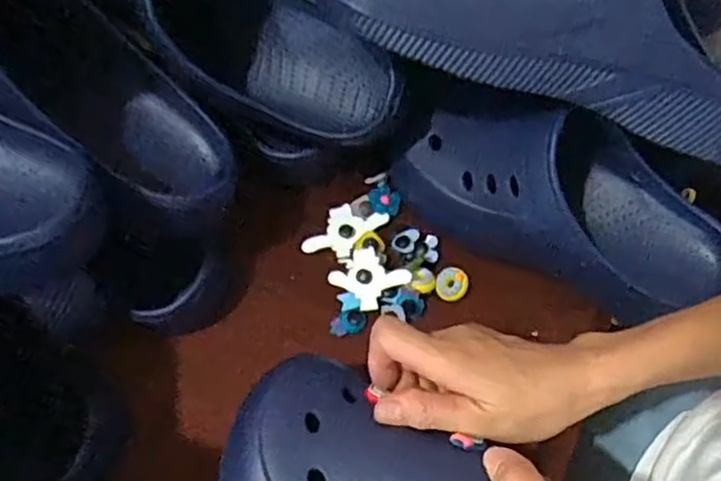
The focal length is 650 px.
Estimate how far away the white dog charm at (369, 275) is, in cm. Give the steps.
Endpoints: (356, 248), (401, 287)
Physical size ≈ 4.1 cm
Size in the image = √((401 − 356)² + (287 − 248)²) = 60 px
Distance = focal length × physical size / size in the image = 650 × 4.1 / 60 = 44.4 cm
